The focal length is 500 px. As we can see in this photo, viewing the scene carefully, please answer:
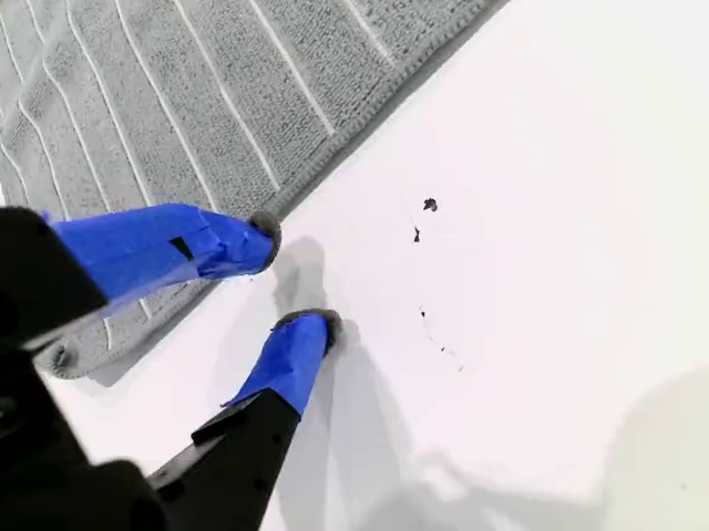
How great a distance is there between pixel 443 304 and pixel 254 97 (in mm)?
94

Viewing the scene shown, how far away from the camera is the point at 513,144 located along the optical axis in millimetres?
122

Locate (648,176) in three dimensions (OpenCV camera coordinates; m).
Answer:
(0.062, -0.019, 0.107)

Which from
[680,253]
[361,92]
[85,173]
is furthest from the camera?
[85,173]

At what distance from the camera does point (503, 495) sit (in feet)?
0.400

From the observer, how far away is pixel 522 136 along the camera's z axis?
121 millimetres

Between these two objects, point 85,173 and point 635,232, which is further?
point 85,173

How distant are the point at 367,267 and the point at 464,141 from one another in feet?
0.142

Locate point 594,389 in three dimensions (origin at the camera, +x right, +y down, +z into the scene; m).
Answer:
(0.052, 0.028, 0.112)

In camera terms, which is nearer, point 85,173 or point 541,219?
point 541,219

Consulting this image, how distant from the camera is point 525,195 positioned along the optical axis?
12.1 centimetres

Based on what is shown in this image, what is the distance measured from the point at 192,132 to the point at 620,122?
0.140m

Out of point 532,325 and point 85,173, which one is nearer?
point 532,325

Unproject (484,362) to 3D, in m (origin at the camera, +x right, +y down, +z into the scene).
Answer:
(0.031, 0.024, 0.125)

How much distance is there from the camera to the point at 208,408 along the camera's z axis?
17.3 cm

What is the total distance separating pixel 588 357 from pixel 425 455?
1.93 inches

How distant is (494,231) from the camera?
12.4 cm

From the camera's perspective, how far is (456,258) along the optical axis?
129 mm

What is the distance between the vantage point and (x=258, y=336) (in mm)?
164

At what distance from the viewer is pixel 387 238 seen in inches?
5.51

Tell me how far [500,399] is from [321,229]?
0.070m

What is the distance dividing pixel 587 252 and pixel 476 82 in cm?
5.1

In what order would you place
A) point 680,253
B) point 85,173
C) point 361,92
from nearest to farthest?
point 680,253, point 361,92, point 85,173
